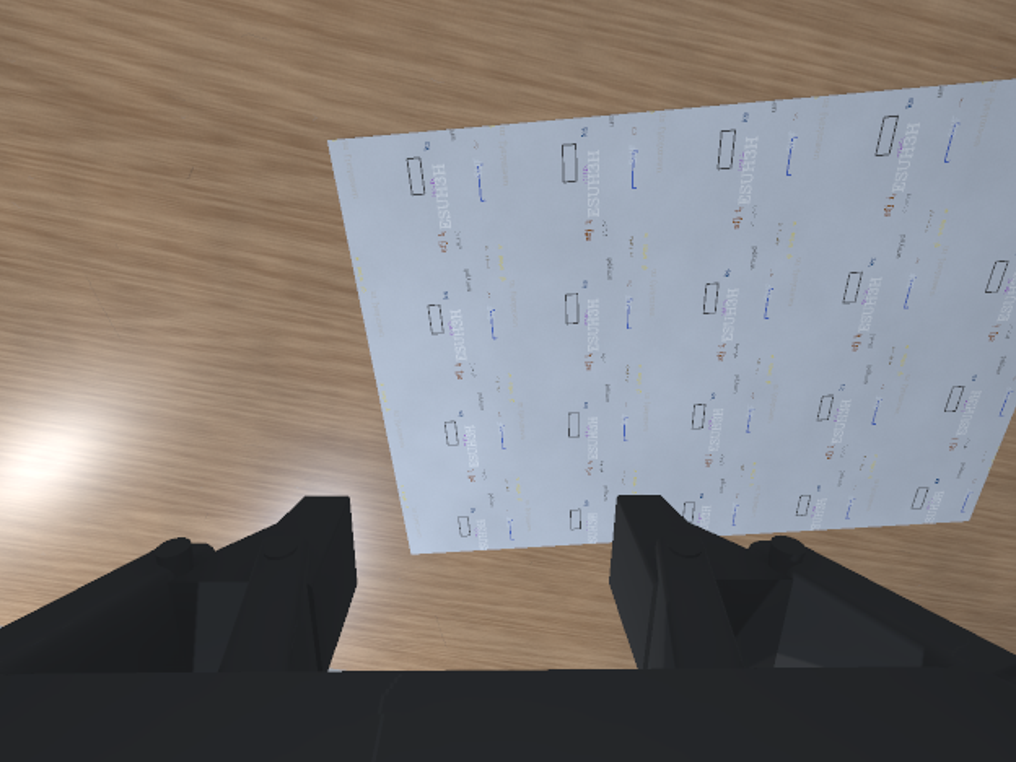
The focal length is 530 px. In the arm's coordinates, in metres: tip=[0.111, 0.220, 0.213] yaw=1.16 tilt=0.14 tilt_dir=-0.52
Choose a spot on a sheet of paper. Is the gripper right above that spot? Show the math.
Sheet of paper: pixel (712, 308)
Spot straight below the gripper: (489, 293)
Error right in the image ≈ 0.096 m
Error up in the image ≈ -0.006 m
Image right, in the arm's axes = (cos(yaw), sin(yaw)) = (cos(1.16), sin(1.16)) = (0.399, 0.917)
Image up, in the arm's axes = (-sin(yaw), cos(yaw)) = (-0.917, 0.399)
Move = error right · image right + error up · image up = 0.096 · (0.399, 0.917) + (-0.006) · (-0.917, 0.399) = (0.044, 0.086) m
Goal = tip + move = (0.111, 0.220) + (0.044, 0.086) = (0.155, 0.306) m
Length of the move = √(0.044² + 0.086²) = 0.097 m
Lined up (within 0.02 m)? 0.097 ≥ 0.02, so no
